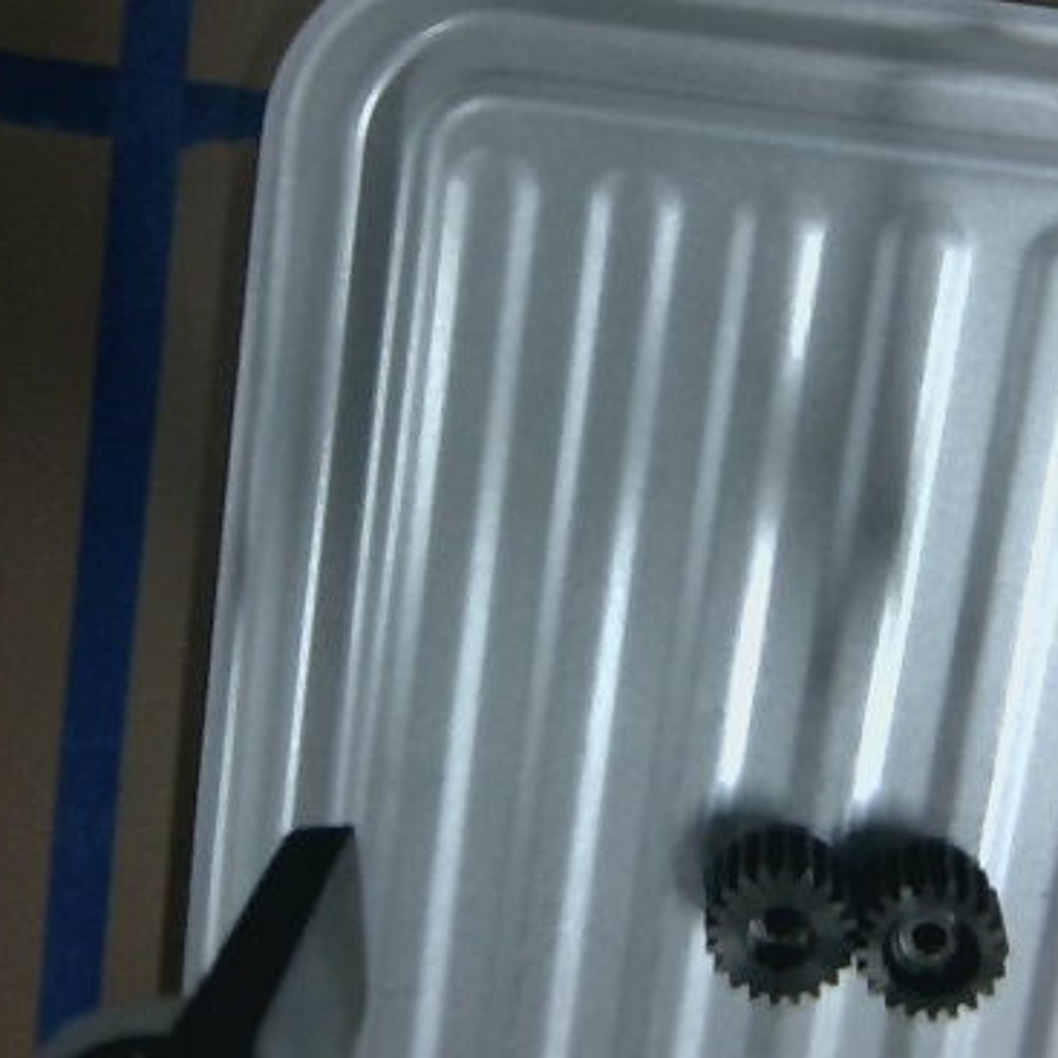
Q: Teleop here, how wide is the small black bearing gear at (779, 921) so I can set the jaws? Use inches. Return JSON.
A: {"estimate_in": 0.8}
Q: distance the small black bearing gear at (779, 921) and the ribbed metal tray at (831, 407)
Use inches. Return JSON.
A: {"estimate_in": 2.9}
